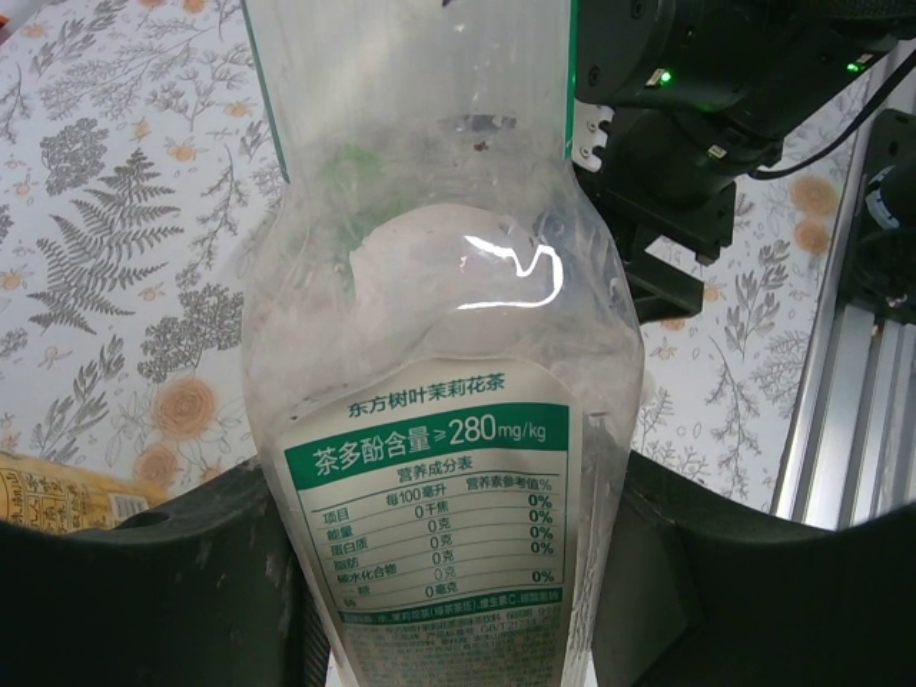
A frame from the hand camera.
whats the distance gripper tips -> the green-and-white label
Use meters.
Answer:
0.071 meters
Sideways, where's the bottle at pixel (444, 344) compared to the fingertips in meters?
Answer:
left: 0.002 meters
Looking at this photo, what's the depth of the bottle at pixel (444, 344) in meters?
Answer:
0.071 meters
